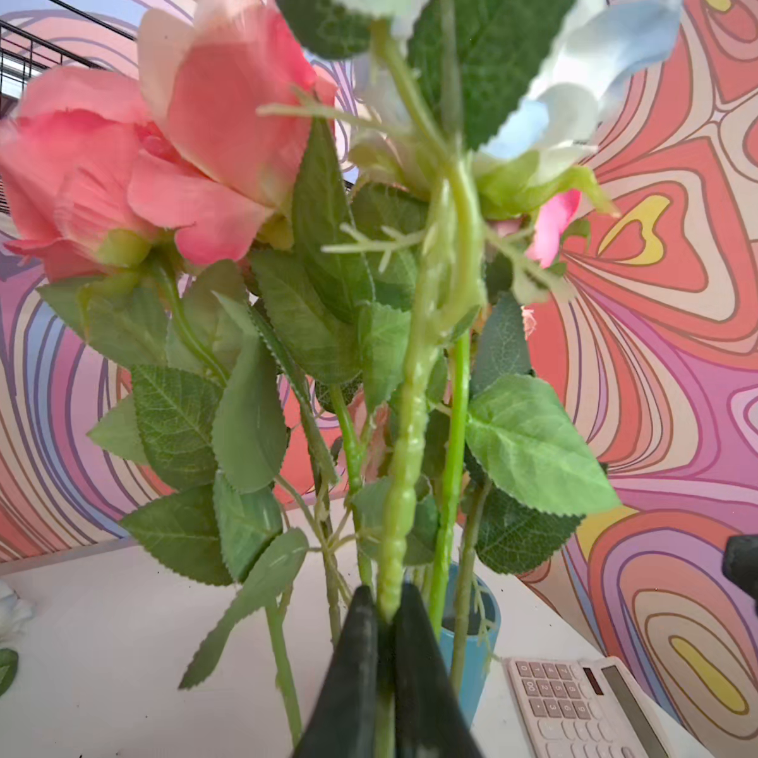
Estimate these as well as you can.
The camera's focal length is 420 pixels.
[request] A hand sweeping in sideways from the right side of the frame would come level with which one first, the leaf at (272, 575) or the stem at (453, 464)?
[reply] The stem.
[request] Suppose the stem at (453, 464) is moved to where the leaf at (272, 575) now sits. Which way does it go in the image, left or right?
[reply] Left.
